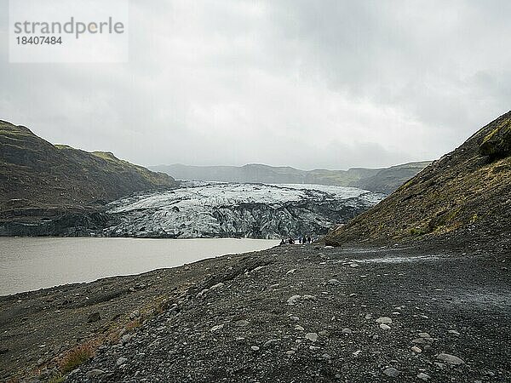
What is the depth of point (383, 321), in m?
5.223
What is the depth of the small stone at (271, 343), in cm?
481.2
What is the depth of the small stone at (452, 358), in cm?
409.4
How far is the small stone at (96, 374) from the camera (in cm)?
480.9
